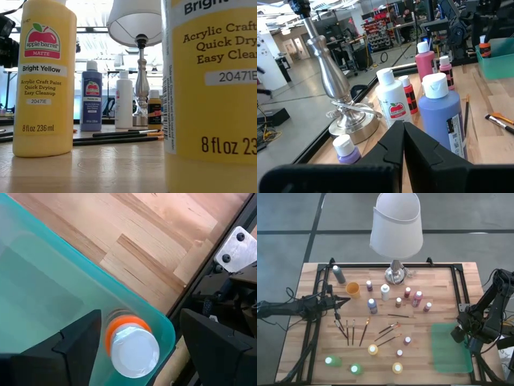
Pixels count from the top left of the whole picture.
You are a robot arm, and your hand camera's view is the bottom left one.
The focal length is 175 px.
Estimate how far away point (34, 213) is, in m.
0.185
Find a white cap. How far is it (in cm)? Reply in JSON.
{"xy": [129, 346], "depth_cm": 9.3}
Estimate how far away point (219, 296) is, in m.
0.136
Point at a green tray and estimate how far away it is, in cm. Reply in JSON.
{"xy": [22, 285], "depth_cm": 18.1}
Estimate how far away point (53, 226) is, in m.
0.188
